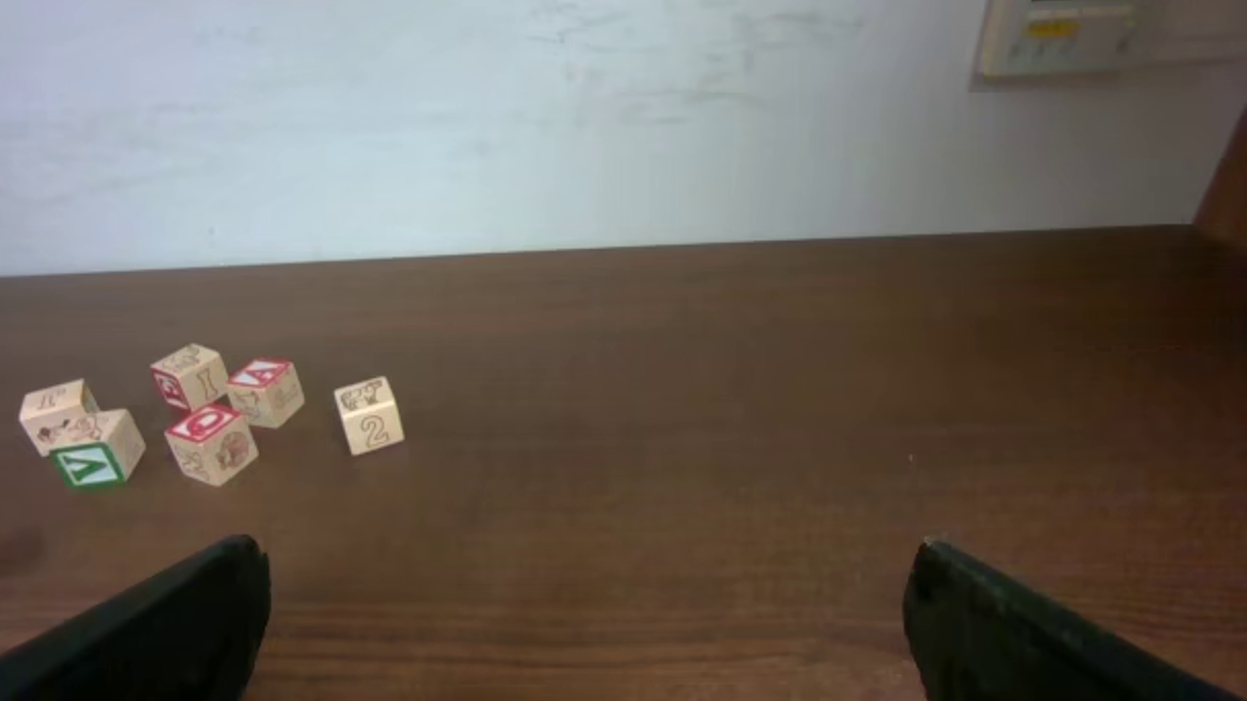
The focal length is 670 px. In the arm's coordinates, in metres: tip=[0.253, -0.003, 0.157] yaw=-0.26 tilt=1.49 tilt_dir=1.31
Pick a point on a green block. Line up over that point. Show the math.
Green block: pixel (89, 467)
Going straight down, the gripper lands: below the image
Gap right in the image: about -0.281 m
Gap up in the image: about 0.212 m
Image right, in the arm's axes = (cos(yaw), sin(yaw)) = (cos(-0.26), sin(-0.26)) = (0.966, -0.257)
Image up, in the arm's axes = (-sin(yaw), cos(yaw)) = (0.257, 0.966)
Move = gap right * image right + gap up * image up = -0.281 * (0.966, -0.257) + 0.212 * (0.257, 0.966) = (-0.217, 0.277) m
Target = tip + move = (0.253, -0.003) + (-0.217, 0.277) = (0.036, 0.274) m
Length of the move = sqrt((-0.217)^2 + 0.277^2) = 0.352 m
Lined up before the move (within 0.02 m)? 0.352 >= 0.02, so no
